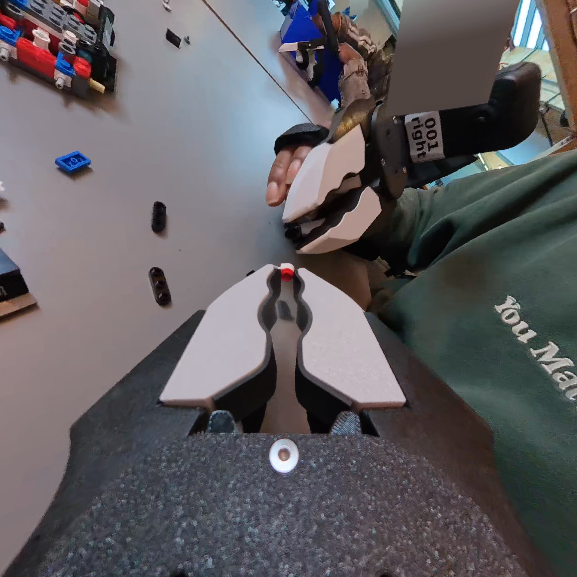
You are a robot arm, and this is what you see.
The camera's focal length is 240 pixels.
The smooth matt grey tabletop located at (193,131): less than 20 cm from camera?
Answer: No
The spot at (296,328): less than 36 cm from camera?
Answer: Yes
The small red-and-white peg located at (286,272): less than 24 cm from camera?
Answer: Yes
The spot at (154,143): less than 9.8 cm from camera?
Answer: No
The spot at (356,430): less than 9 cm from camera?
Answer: Yes
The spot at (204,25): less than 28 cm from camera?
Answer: No
